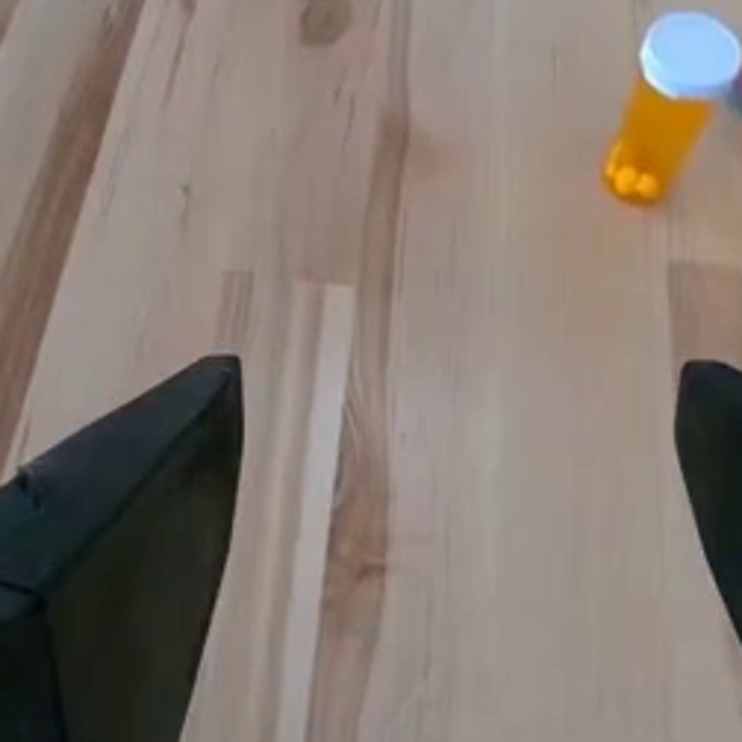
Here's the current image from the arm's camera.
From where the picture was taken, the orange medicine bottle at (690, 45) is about 26 cm away.
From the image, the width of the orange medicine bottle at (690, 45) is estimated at 2 cm.
